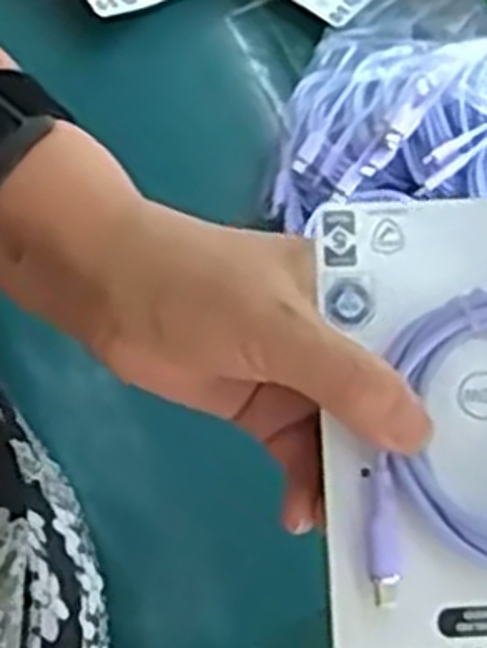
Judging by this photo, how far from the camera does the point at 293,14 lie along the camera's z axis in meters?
0.848

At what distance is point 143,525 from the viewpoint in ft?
2.245

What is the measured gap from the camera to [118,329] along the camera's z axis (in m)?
0.361

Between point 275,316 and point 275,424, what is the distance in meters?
0.063

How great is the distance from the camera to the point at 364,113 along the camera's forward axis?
29.55 inches

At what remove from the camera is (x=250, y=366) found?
347mm

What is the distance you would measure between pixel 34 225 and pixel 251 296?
0.074m

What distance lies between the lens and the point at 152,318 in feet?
1.155

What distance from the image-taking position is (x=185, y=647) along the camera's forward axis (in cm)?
64.7

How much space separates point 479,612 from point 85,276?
0.160 metres

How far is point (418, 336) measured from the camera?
35.9cm

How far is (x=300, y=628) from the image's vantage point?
650mm

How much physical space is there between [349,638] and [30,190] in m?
0.170

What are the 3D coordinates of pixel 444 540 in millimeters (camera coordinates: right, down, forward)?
(61, 66, 349)

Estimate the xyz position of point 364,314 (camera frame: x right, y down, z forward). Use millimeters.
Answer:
(38, -3, 362)

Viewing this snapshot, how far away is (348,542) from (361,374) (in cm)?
5.6

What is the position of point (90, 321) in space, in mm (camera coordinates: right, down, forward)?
(-49, -1, 370)
